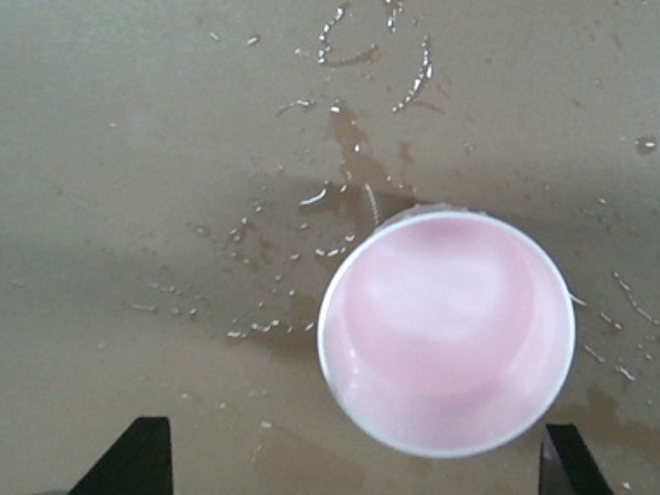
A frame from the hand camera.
dist the surface at (551, 251) to the surface at (380, 222) in centimetres? Round it. Return JSON. -> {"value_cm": 7}
Point to the cup, then give the depth in centimetres. Return JSON. -> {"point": [446, 327], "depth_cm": 27}
quick check: the surface at (324, 289) or the surface at (553, 459) closer to cam? Return JSON. -> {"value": "surface at (553, 459)"}
